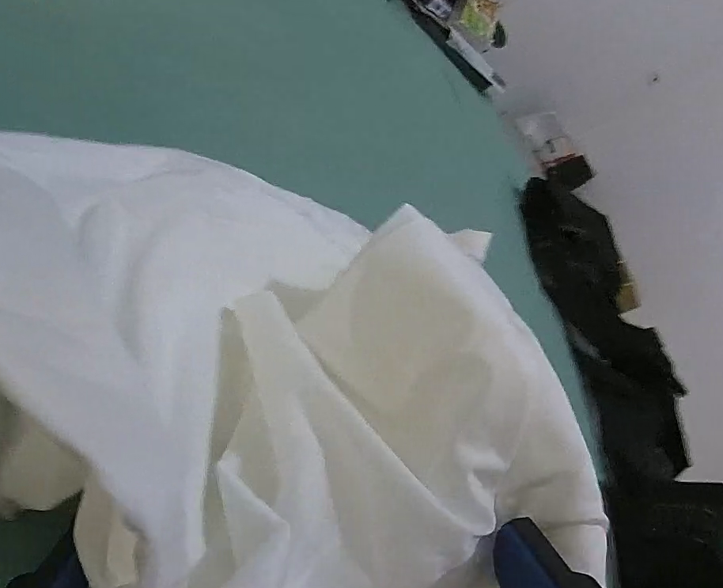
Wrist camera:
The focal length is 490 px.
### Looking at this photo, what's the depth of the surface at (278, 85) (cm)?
27.8 cm

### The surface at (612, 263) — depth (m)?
0.837 m

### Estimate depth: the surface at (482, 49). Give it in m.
1.294 m

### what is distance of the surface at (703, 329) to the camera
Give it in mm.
1759 mm

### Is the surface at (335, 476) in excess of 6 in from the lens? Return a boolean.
false

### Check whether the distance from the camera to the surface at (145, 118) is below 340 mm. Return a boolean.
true

